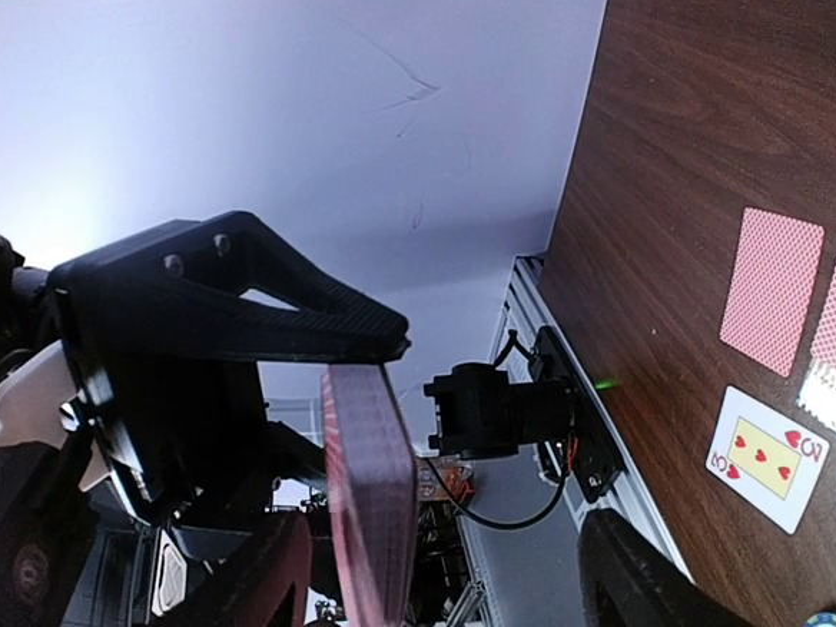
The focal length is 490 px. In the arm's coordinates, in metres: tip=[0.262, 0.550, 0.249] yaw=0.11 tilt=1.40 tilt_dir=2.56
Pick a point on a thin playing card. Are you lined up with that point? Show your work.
Thin playing card: pixel (765, 455)
Going straight down, the gripper lands at: (444, 539)
Error right in the picture ≈ -0.109 m, after correcting for the viewing angle (in raw pixels, the point is right of the landing spot)
Error up in the picture ≈ -0.015 m, after correcting for the viewing angle (in raw pixels, the point is above the landing spot)
Picture right, in the arm's axes = (cos(yaw), sin(yaw)) = (cos(0.11), sin(0.11)) = (0.994, 0.110)
Picture up, in the arm's axes = (-sin(yaw), cos(yaw)) = (-0.110, 0.994)
Move = error right × picture right + error up × picture up = -0.109 × (0.994, 0.110) + (-0.015) × (-0.110, 0.994) = (-0.107, -0.027) m
Target = tip + move = (0.262, 0.550) + (-0.107, -0.027) = (0.155, 0.523) m
Distance to move = √((-0.107)² + (-0.027)²) = 0.110 m
Lined up (within 0.02 m)? 0.110 ≥ 0.02, so no
